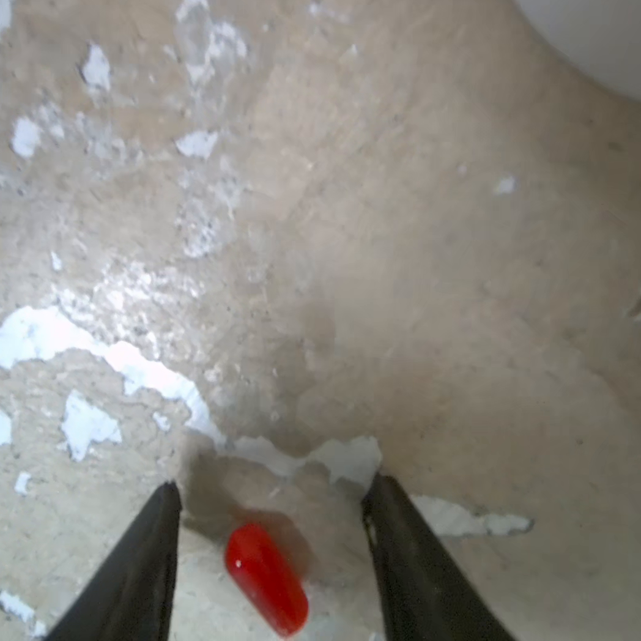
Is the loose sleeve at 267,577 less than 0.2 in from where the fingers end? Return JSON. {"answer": false}
